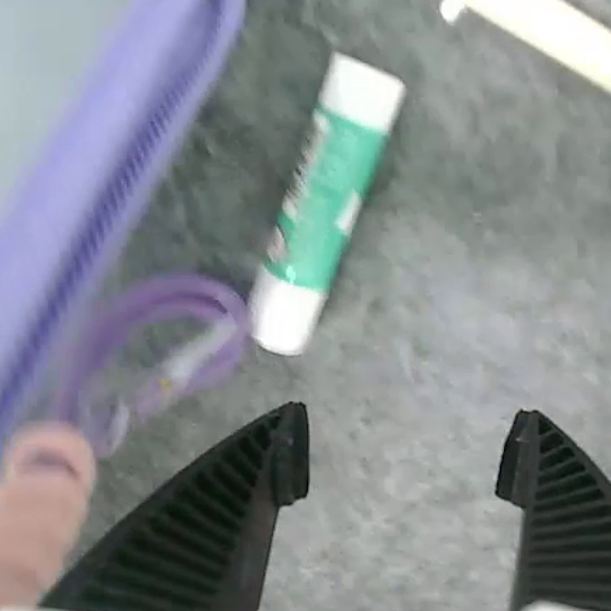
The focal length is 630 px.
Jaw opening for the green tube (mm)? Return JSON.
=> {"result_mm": 20}
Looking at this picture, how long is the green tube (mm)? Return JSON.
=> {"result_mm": 84}
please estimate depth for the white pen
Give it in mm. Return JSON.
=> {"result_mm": 163}
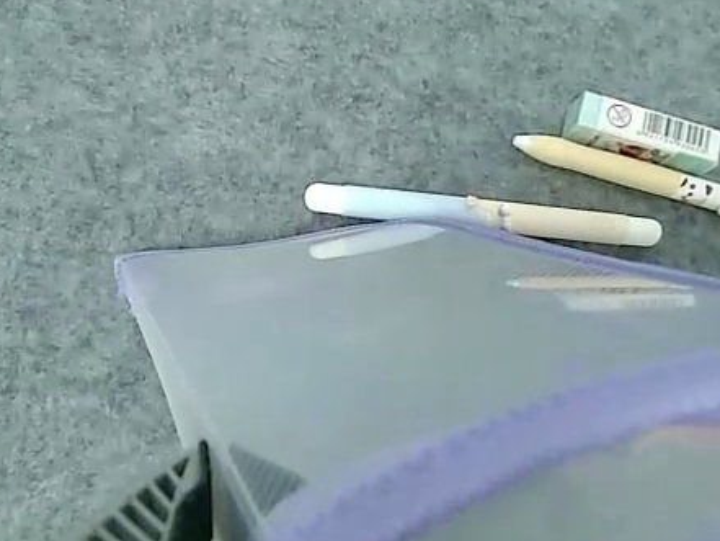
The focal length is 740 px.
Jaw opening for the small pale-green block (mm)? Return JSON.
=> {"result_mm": 20}
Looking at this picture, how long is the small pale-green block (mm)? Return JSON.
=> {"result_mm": 61}
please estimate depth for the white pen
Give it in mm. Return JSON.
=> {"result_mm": 292}
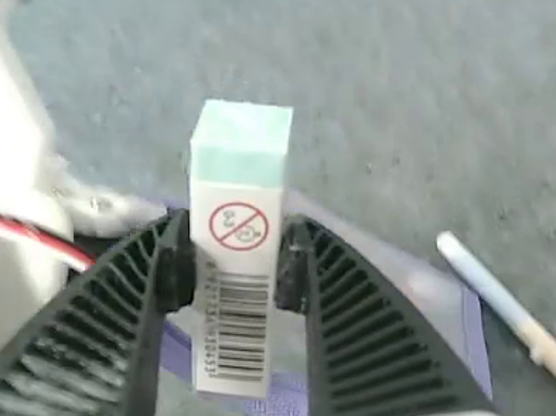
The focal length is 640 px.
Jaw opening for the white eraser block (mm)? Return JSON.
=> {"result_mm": 16}
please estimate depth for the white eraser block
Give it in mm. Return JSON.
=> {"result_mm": 130}
